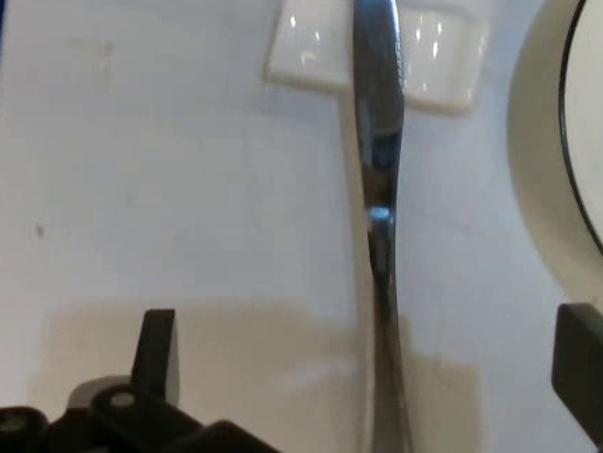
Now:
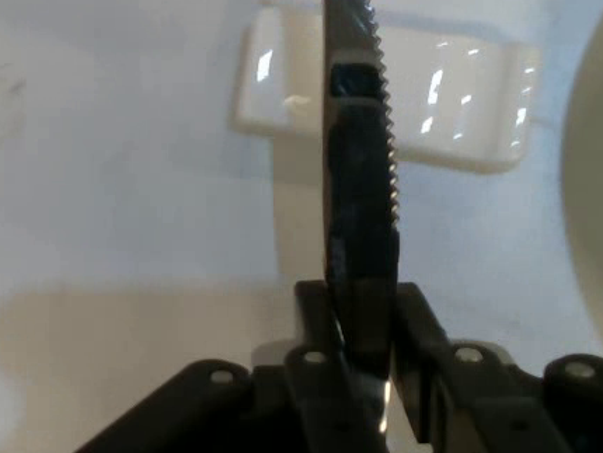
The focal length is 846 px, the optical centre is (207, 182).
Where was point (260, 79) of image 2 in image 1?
[286, 40]
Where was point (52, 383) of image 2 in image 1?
[125, 264]
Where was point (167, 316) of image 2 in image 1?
[211, 217]
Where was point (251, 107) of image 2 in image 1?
[278, 61]
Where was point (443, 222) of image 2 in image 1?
[419, 153]
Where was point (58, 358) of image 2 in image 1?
[130, 245]
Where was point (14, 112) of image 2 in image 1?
[106, 65]
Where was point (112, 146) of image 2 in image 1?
[176, 91]
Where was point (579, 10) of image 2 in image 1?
out of view
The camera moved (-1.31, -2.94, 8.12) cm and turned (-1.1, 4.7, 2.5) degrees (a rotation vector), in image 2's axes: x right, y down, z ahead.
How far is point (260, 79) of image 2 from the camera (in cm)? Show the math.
Same point in image 1: (286, 40)
Lens distortion: small
With the camera's turn undone = (286, 40) rotated by (1.1, -4.7, -2.5) degrees = (210, 22)
Shift in y = 22 - 79 = -57 px
Pixels from centre = 22 - 182 = -160 px
Depth = (focal length × move down - pixels from centre × move ahead) / shift = (846 × (-2.94) - (-160) × 8.12) / (-57) = (-2487.24 - (-1299.2)) / (-57) = -1188.04 / (-57) = 20.8 cm
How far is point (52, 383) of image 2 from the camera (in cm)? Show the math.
Same point in image 1: (125, 264)
Lens distortion: small
With the camera's turn undone = (125, 264) rotated by (1.1, -4.7, -2.5) degrees = (58, 254)
Shift in y = 254 - 383 = -129 px
Pixels from centre = 254 - 182 = 72 px
Depth = (focal length × move down - pixels from centre × move ahead) / shift = (846 × (-2.94) - 72 × 8.12) / (-129) = (-2487.24 - 584.64) / (-129) = -3071.88 / (-129) = 23.8 cm
